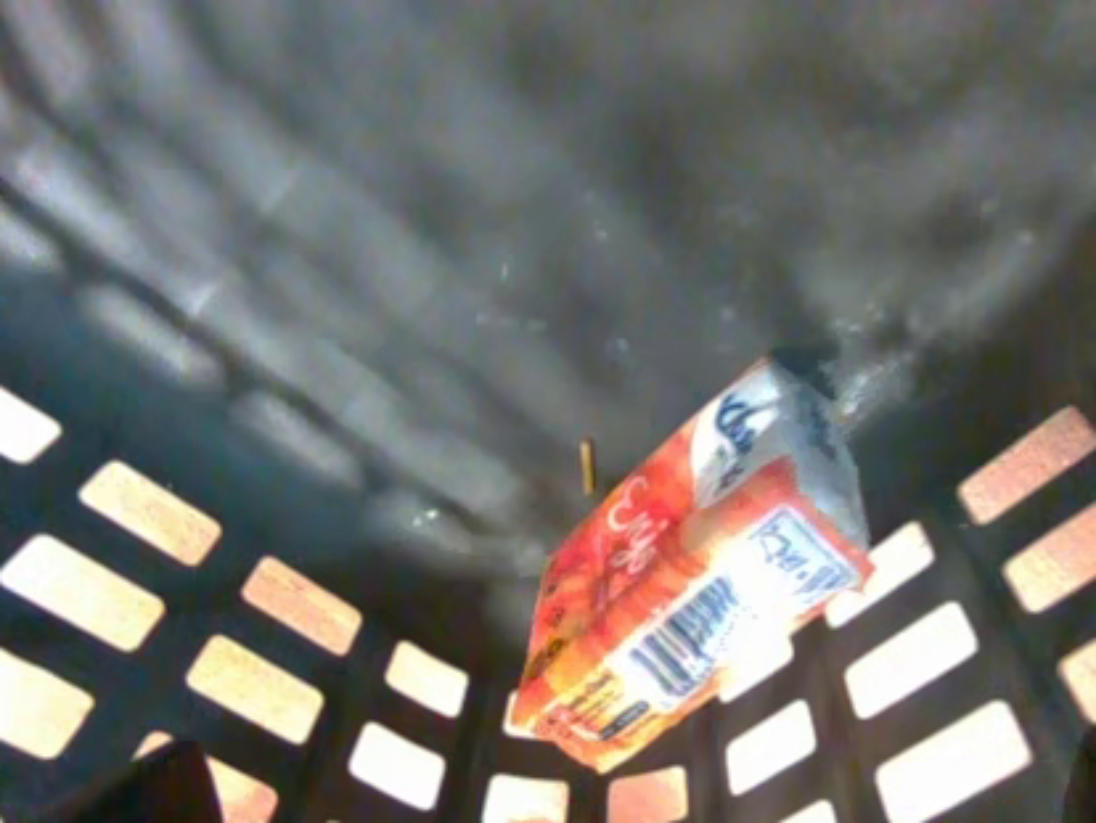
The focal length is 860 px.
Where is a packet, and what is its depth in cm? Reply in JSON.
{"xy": [708, 559], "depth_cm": 14.7}
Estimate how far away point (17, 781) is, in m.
0.133
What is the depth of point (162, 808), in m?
0.085
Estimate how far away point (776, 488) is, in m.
0.142
